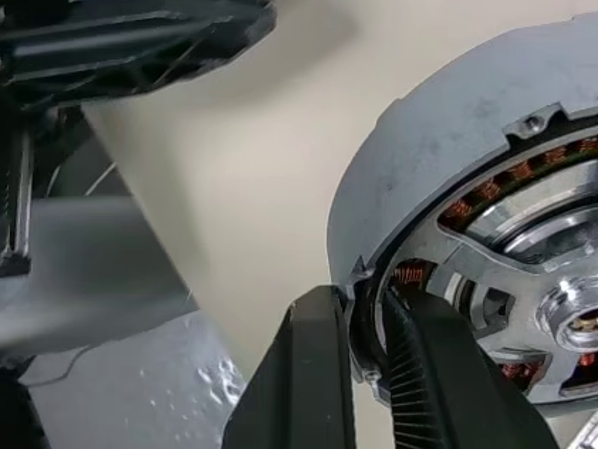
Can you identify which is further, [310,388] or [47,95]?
[47,95]

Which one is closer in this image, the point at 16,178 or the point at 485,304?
the point at 485,304

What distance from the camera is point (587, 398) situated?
0.391 feet

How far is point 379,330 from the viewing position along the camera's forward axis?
98 millimetres

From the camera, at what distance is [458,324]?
0.257ft

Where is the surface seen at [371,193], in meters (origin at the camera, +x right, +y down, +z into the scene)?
(0.011, -0.005, 0.089)

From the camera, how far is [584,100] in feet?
0.232

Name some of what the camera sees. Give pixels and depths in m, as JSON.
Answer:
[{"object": "motor housing", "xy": [486, 85], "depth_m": 0.079}]

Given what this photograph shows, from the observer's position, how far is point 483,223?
89 mm

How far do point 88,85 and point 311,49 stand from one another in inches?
2.82

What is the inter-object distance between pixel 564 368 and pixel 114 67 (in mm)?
122

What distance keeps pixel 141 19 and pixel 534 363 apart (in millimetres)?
114

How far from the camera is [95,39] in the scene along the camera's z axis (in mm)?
133

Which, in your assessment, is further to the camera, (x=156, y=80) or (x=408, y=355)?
(x=156, y=80)

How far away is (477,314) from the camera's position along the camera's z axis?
0.100 metres

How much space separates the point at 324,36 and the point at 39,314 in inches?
8.27

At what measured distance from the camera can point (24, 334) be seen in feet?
0.962

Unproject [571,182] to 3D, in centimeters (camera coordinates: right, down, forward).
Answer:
(4.1, -0.6, 8.6)
